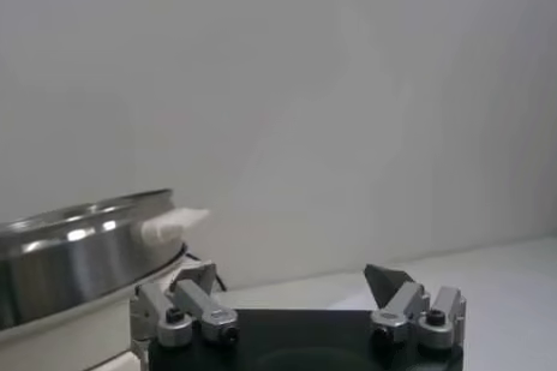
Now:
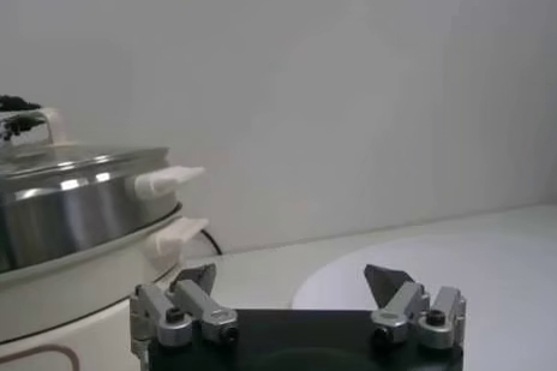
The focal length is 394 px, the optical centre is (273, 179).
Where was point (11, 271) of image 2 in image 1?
[16, 326]
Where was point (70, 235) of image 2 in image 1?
[76, 287]
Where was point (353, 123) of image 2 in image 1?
[356, 156]
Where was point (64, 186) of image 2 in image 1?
[70, 237]
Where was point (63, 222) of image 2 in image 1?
[69, 274]
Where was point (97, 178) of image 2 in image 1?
[104, 227]
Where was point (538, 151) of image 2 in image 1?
[542, 181]
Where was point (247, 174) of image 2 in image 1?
[252, 209]
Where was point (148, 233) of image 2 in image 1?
[154, 280]
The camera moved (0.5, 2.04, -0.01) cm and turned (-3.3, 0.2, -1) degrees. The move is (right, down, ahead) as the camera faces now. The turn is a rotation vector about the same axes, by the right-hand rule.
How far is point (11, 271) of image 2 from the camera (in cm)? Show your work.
Match in image 1: (16, 326)
Lens distortion: small
Corrected for the turn = (16, 326) rotated by (3.3, -0.2, 1) degrees = (17, 297)
Shift in y = 297 - 271 = 26 px
Pixels from centre = 297 - 179 = 118 px
Depth = (focal length × move down - pixels from centre × move ahead) / shift = (394 × 2.04 - 118 × (-0.01)) / 26 = (803.76 - (-1.18)) / 26 = 804.94 / 26 = 31.0 cm
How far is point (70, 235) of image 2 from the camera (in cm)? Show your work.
Match in image 1: (76, 287)
Lens distortion: small
Corrected for the turn = (76, 287) rotated by (3.3, -0.2, 1) degrees = (75, 260)
Shift in y = 260 - 235 = 25 px
Pixels from centre = 260 - 179 = 81 px
Depth = (focal length × move down - pixels from centre × move ahead) / shift = (394 × 2.04 - 81 × (-0.01)) / 25 = (803.76 - (-0.81)) / 25 = 804.57 / 25 = 32.2 cm
